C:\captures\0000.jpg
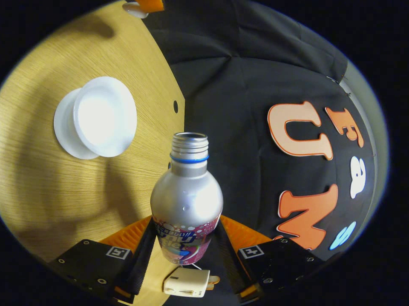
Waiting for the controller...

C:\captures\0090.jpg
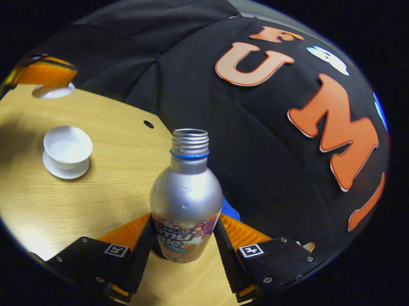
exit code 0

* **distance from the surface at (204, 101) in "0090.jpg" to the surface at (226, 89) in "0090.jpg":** 0.100 m
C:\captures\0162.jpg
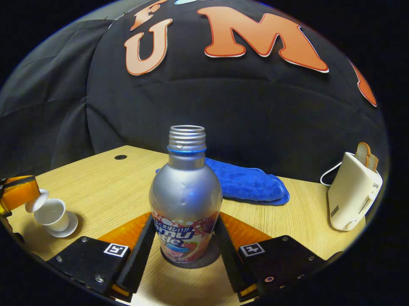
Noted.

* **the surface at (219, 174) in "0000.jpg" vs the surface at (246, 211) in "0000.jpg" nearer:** the surface at (246, 211) in "0000.jpg"
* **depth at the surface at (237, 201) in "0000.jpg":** 0.421 m
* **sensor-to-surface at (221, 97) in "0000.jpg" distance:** 0.534 m
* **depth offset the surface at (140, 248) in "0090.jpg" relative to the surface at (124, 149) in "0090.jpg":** -0.243 m
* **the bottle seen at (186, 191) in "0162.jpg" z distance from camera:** 0.086 m
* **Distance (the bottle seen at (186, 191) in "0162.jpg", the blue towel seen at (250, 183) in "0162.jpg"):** 0.247 m
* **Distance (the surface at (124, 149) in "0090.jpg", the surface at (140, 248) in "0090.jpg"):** 0.306 m
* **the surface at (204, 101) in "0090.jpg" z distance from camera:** 0.490 m
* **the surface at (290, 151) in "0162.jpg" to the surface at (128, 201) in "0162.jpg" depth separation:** 0.073 m
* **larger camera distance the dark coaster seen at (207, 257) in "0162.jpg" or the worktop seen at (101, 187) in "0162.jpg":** the worktop
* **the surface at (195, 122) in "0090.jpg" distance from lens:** 0.513 m
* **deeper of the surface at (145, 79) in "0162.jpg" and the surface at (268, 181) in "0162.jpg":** the surface at (145, 79) in "0162.jpg"
